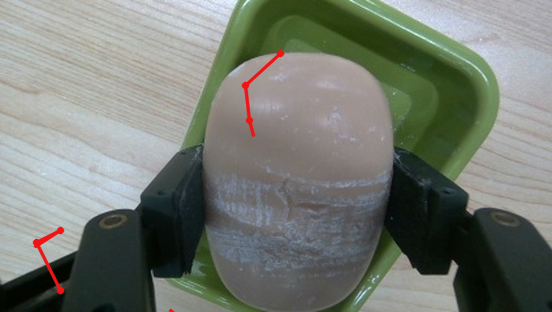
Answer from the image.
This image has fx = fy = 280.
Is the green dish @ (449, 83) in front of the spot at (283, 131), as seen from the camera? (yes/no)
no

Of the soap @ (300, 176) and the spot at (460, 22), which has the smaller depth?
soap @ (300, 176)

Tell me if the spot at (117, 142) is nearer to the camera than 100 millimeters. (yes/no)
no

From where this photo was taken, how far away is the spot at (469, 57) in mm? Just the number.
83

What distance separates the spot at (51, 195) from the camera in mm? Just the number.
150

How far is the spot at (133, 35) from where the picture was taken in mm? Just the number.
121

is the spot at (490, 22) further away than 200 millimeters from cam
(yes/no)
no

